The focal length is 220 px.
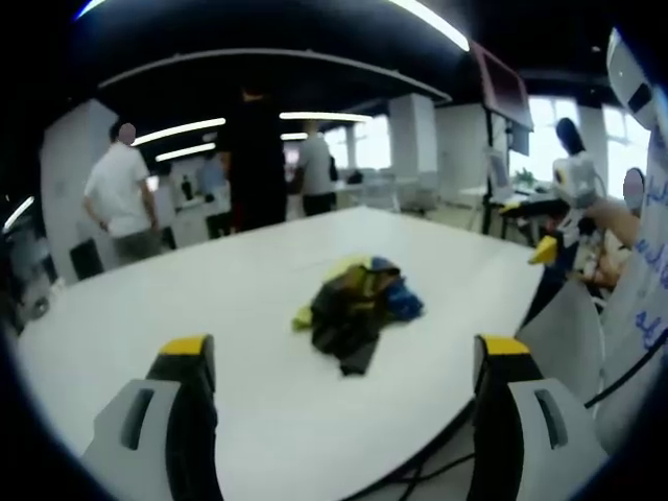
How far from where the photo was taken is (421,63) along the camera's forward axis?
2.590 m

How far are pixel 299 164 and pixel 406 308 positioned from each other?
2.124 meters

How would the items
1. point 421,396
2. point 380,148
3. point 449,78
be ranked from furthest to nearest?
point 380,148, point 449,78, point 421,396

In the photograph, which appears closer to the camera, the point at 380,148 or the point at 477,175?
the point at 477,175

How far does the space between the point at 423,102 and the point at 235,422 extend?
5114 mm

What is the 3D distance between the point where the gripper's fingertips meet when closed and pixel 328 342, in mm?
243

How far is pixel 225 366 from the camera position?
1.006ft

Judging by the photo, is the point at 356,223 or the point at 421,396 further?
the point at 356,223

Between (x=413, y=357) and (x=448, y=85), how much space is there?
4980 millimetres

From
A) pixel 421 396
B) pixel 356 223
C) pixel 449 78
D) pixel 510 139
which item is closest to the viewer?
pixel 421 396

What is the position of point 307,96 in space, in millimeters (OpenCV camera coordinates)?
(-727, -3030, 3738)

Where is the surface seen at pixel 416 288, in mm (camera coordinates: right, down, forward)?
(181, 104, 521)

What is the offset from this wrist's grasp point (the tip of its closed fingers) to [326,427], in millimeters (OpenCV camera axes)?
(-19, 183, 91)

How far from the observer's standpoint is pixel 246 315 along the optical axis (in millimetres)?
453

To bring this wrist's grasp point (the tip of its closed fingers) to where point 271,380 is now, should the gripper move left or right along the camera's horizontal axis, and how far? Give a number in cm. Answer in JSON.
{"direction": "left", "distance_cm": 11.0}

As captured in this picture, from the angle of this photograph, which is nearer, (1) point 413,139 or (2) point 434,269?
(2) point 434,269

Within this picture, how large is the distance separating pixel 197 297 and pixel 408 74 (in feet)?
14.429

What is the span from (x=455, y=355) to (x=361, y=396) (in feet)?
0.563

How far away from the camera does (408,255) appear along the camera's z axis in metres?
0.714

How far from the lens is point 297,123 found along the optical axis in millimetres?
4833

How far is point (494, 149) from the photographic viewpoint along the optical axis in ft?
2.769

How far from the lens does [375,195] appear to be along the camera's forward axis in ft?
9.121

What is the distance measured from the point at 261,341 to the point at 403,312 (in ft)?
0.913

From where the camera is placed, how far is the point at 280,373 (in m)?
0.307

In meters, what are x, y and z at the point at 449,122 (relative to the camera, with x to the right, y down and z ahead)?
(2.402, -2.796, 4.066)

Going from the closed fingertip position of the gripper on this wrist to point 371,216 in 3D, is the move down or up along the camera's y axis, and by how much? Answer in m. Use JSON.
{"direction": "up", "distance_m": 0.215}

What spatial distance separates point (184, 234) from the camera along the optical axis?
191.7 centimetres
